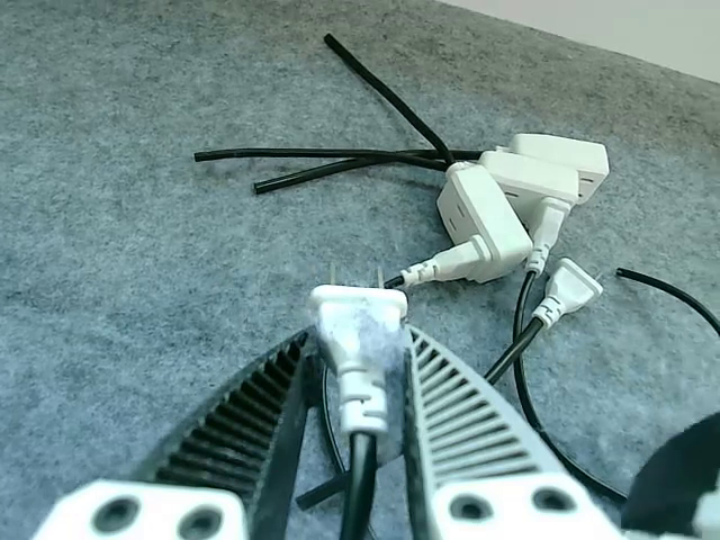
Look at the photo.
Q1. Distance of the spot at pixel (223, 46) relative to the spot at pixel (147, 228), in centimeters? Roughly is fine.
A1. Just about 13 centimeters.

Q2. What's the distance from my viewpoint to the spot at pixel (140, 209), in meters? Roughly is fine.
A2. Somewhere near 0.22 meters.

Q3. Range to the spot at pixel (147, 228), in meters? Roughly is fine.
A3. It's roughly 0.22 meters from the lens.

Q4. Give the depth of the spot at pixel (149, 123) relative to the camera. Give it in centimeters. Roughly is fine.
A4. The depth is 25 centimeters.

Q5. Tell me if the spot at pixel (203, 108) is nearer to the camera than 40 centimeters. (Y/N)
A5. Y

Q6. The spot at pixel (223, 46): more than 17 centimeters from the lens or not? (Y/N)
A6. Y

